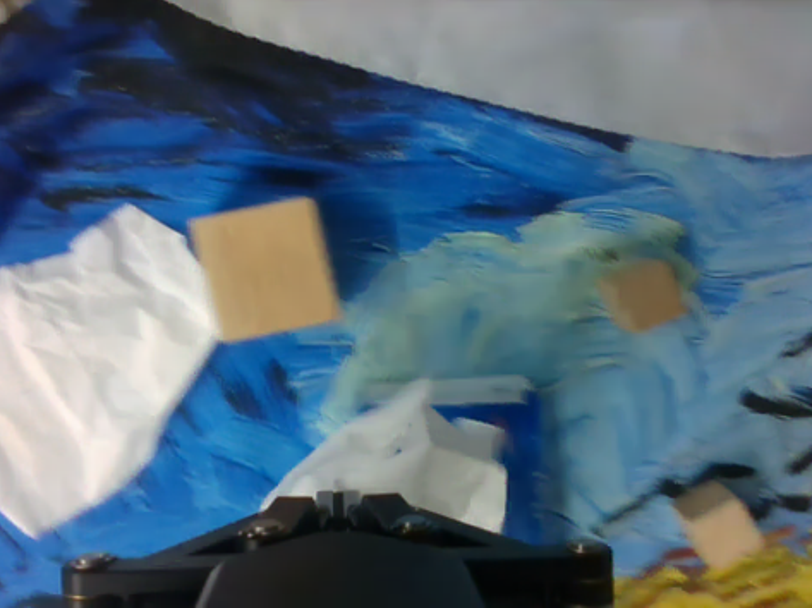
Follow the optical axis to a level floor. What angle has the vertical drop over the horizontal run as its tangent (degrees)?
roughly 81 deg
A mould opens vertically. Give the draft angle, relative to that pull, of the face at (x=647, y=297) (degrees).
roughly 74 deg
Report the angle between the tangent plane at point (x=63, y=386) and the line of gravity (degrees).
roughly 85 deg
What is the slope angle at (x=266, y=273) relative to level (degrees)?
roughly 2 deg
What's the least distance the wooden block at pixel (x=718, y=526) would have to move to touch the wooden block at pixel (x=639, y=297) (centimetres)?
roughly 10.1 centimetres
